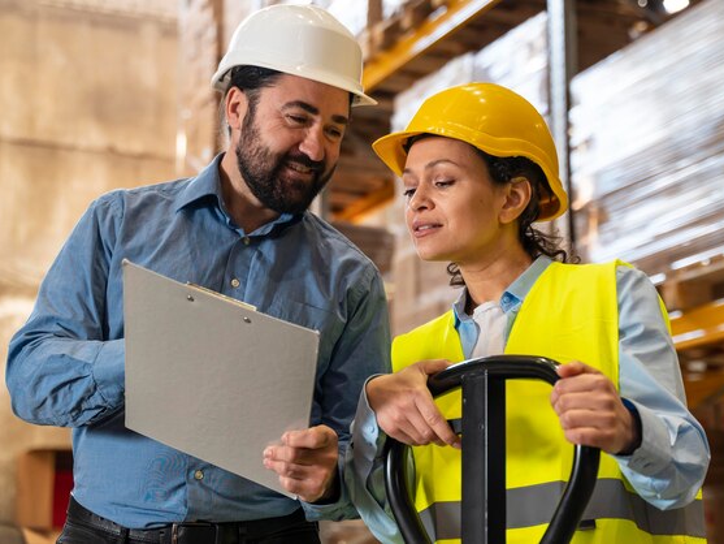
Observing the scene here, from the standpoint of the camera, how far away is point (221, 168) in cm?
293

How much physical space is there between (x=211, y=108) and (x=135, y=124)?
5307mm

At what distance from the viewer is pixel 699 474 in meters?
2.06

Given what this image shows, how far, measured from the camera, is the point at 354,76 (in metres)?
2.98

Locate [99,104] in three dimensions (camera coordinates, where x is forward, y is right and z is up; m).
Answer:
(11.91, -2.75, 1.75)

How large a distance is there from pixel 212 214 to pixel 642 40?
85.8 inches

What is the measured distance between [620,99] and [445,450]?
94.0 inches

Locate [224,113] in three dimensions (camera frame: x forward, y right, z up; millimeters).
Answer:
(3043, -368, 422)

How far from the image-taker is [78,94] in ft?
38.8

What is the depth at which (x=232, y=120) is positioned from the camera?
296 cm

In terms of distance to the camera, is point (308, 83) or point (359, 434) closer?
point (359, 434)

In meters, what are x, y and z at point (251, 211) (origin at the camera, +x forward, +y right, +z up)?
(2.86, -0.28, 0.15)

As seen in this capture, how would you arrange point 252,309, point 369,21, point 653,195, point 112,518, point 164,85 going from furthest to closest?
point 164,85 > point 369,21 > point 653,195 > point 112,518 > point 252,309

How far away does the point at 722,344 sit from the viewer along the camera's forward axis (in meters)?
5.21

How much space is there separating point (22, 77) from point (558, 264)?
33.3 ft

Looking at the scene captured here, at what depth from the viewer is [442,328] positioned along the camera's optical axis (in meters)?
2.58

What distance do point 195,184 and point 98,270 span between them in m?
0.33

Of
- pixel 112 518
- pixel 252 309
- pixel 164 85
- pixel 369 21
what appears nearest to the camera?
pixel 252 309

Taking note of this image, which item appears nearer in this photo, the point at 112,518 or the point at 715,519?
the point at 112,518

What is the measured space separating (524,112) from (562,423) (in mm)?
920

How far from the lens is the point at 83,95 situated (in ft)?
38.8

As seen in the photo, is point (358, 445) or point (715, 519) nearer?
point (358, 445)

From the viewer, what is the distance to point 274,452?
2173 millimetres
